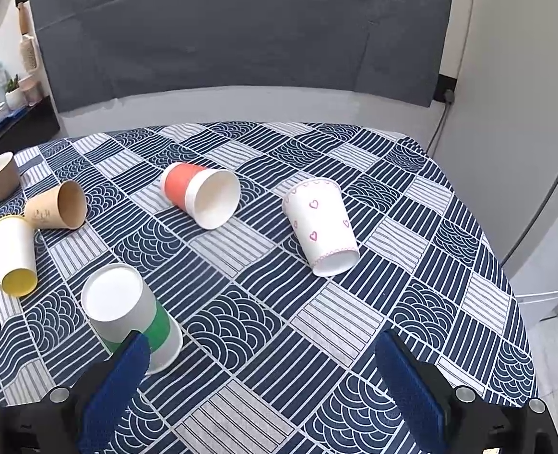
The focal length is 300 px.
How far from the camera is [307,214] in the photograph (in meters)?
0.31

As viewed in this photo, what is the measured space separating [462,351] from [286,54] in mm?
731

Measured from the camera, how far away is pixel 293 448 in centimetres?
18.9

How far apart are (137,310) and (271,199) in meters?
0.26

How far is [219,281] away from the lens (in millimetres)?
306

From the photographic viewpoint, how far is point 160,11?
552 mm

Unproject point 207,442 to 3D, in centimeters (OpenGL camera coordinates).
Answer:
(-5.6, -17.4, -18.8)

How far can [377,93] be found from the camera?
0.74 meters

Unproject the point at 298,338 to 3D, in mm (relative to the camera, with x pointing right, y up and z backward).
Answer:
(19, -104, -264)

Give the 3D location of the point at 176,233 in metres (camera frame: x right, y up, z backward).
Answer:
(-0.125, -0.007, -0.346)

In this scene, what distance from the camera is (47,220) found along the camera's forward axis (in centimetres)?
31.0

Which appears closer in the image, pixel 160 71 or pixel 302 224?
pixel 302 224

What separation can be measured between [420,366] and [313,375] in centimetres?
18.3

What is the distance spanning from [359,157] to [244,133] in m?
0.22

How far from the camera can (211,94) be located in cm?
74.5

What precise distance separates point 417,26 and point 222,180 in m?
0.70

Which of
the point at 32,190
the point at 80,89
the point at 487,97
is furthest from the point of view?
the point at 80,89

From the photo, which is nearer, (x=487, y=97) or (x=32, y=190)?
(x=32, y=190)

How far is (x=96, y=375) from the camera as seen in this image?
0.07 metres

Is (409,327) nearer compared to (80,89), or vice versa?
(409,327)

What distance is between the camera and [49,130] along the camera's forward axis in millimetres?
696

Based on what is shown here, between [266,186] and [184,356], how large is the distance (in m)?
0.27

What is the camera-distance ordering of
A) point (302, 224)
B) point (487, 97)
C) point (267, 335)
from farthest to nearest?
point (487, 97), point (302, 224), point (267, 335)
